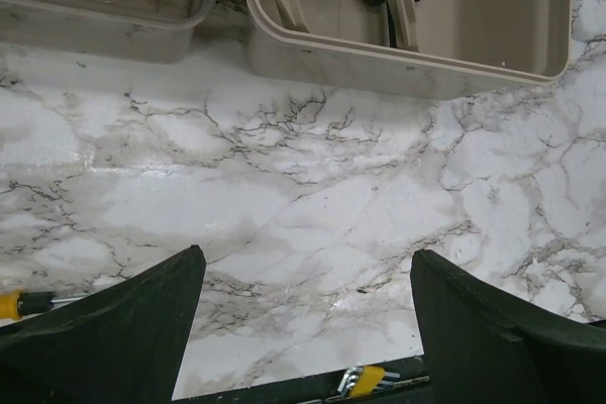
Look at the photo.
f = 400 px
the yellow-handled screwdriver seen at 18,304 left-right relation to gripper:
left
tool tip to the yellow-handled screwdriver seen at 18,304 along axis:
1 in
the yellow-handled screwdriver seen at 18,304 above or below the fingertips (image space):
below
